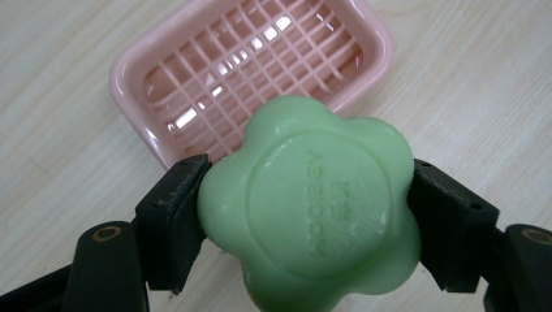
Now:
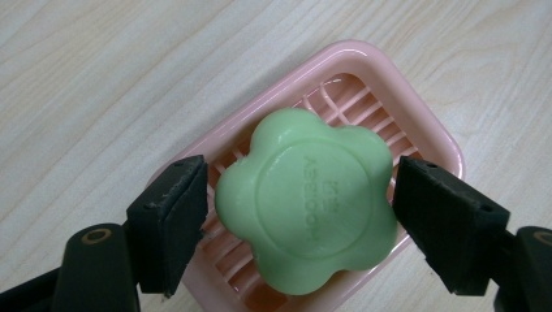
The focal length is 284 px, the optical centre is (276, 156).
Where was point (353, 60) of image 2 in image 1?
out of view
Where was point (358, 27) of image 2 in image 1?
out of view
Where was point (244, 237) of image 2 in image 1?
moved
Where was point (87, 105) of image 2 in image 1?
[75, 14]
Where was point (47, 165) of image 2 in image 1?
[42, 64]
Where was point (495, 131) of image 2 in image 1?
[444, 40]
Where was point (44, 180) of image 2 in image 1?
[40, 76]
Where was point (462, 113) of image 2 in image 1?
[413, 23]
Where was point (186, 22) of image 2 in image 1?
out of view
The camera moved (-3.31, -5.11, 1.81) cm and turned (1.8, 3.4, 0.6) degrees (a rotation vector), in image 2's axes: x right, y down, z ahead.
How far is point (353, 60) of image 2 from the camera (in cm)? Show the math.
In image 1: out of view, so can't triangulate
Estimated depth ≈ 12.9 cm
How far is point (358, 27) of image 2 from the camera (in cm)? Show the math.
In image 1: out of view, so can't triangulate
Estimated depth ≈ 15.7 cm
